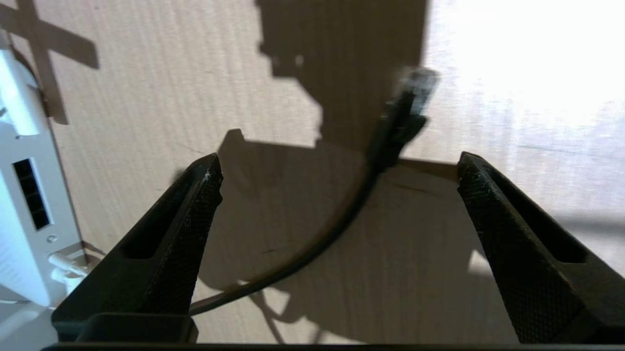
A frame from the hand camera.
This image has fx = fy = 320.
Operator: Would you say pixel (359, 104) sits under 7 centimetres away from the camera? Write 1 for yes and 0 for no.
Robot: 0
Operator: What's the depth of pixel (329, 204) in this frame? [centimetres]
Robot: 15 centimetres
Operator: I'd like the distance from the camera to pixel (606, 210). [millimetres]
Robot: 114 millimetres
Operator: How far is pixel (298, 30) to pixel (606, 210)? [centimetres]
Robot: 13 centimetres
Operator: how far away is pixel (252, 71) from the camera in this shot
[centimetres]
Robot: 14 centimetres
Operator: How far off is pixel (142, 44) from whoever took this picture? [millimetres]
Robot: 153 millimetres
